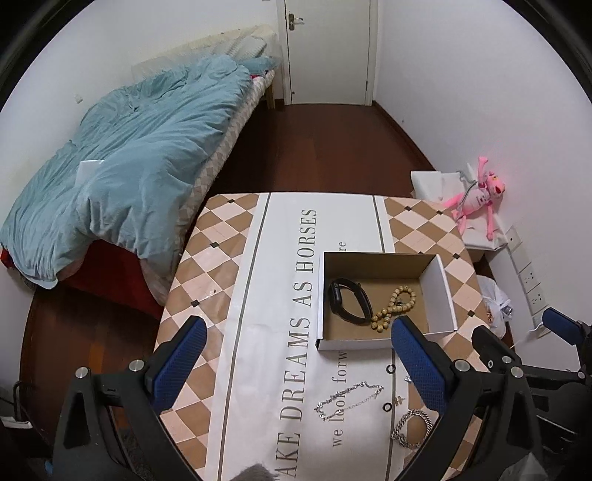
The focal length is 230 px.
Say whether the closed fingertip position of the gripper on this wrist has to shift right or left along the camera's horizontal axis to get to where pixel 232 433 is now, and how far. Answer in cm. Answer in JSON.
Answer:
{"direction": "left", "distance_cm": 8.7}

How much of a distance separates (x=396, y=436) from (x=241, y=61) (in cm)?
218.6

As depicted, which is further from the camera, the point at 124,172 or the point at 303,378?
the point at 124,172

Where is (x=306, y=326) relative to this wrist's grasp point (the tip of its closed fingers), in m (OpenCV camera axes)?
(0.012, 0.071, 0.182)

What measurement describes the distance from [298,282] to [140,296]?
0.43m

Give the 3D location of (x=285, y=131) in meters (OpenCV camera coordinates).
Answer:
(-0.100, -0.949, 1.615)

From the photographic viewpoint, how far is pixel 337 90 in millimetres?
1874

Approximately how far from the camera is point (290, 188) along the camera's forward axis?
1.19 meters

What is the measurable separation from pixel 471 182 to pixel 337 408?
96.6 centimetres

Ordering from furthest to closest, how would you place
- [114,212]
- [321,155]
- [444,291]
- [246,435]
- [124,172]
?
[321,155]
[124,172]
[114,212]
[444,291]
[246,435]

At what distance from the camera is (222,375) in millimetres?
270

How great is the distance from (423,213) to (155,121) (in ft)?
2.94

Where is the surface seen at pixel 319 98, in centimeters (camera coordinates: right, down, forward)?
(22.1, -158.6, 196.7)

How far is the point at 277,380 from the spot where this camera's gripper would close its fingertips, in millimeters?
195

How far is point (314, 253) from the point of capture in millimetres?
385

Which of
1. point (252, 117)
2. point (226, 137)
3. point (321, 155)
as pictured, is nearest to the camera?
point (226, 137)

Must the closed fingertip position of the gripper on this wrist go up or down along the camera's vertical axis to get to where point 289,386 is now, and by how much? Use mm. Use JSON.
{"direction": "down", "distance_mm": 143}

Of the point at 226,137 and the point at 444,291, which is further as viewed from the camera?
the point at 226,137

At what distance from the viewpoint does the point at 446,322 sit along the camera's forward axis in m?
0.24

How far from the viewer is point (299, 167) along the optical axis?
1297 millimetres

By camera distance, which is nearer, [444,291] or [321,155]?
[444,291]

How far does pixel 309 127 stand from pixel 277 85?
75.1 centimetres

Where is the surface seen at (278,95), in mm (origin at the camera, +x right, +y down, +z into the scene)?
(-203, -1605, 1931)

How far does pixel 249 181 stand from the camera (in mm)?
1240

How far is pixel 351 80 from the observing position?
1.76m

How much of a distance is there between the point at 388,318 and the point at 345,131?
5.466 feet

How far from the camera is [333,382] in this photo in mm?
264
